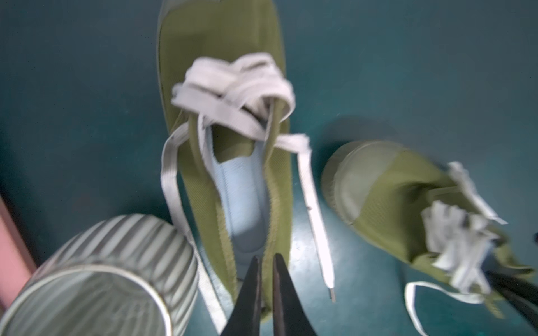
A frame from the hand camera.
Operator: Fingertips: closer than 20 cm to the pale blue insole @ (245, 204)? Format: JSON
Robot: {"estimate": true}
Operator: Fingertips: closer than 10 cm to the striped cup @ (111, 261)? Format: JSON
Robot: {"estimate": true}
